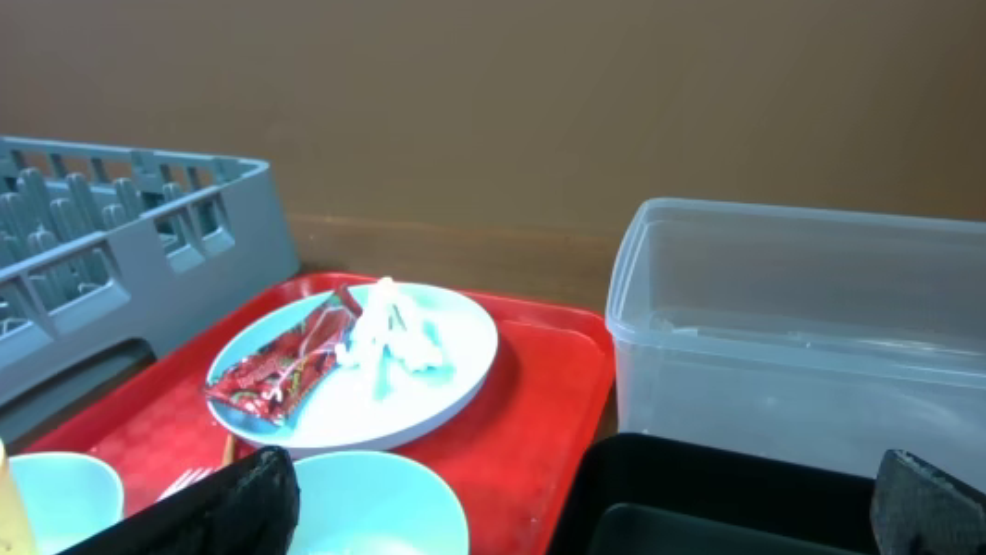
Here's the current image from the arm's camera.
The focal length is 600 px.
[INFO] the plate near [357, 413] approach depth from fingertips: 225 mm.
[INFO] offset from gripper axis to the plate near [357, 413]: Left: 142 mm; down: 170 mm.
